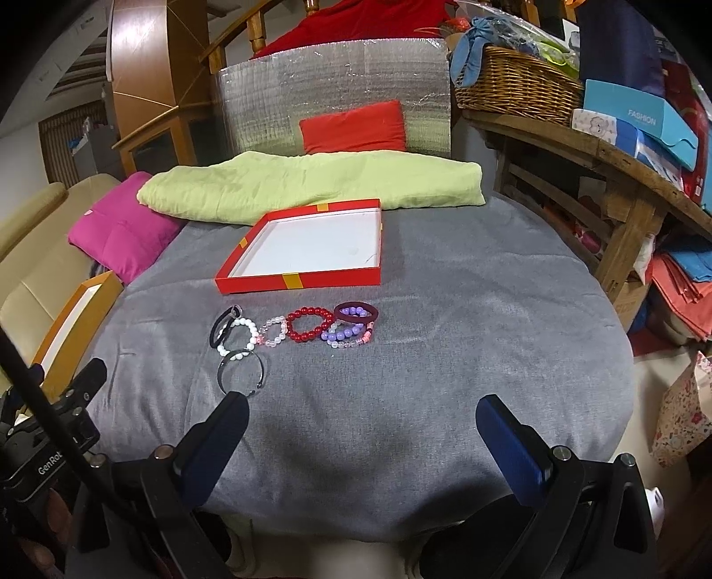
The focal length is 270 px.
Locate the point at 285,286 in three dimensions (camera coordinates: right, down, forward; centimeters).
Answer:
(-11.1, -4.0, 39.0)

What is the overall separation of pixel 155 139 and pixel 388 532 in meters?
1.41

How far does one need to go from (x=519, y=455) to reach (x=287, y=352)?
0.915 ft

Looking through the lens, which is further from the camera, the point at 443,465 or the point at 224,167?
the point at 224,167

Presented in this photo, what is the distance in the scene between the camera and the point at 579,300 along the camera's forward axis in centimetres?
33.4

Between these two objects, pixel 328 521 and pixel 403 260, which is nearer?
pixel 328 521

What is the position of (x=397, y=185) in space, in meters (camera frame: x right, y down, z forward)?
(0.081, -0.285, 0.559)

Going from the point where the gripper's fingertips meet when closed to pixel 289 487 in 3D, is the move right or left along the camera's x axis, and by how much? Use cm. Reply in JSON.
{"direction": "left", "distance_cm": 6.8}

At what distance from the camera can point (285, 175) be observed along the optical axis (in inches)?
24.01

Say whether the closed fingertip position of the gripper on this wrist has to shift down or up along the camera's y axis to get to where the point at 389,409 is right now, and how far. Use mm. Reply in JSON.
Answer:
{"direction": "down", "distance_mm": 57}

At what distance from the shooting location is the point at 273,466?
22.5 cm

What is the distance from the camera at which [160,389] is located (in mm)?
285

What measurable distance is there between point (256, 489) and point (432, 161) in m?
0.70

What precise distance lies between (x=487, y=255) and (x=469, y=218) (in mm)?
149

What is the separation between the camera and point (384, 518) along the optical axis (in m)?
0.20

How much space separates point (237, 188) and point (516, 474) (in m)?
0.72

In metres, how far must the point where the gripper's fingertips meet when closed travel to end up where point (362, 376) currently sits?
0.16

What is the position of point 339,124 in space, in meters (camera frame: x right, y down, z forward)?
(-0.084, -0.739, 0.875)

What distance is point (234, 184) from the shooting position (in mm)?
585

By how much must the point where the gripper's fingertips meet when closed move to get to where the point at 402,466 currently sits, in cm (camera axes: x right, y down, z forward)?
(3.8, 10.4, 9.3)

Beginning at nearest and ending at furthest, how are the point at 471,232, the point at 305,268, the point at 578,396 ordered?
the point at 578,396, the point at 305,268, the point at 471,232

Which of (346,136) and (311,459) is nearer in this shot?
(311,459)

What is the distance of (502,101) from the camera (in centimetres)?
50.4

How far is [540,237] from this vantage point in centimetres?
46.9

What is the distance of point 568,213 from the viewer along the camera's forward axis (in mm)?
701

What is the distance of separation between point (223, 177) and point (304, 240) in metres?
0.37

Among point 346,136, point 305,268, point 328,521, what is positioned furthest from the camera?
point 346,136
